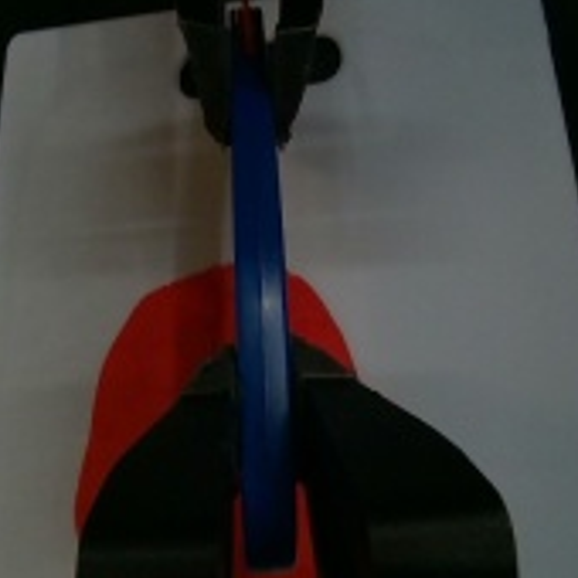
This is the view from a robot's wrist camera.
The distance from the camera to point 181,521 is 7 cm.
Measured from the camera, point 426,576 is 7 cm away.
Point 382,430 has a depth from the camera of 10 cm.
The distance from the camera to point 491,552 is 7 cm.
The distance between the lens and point 137,484 is 8 cm.
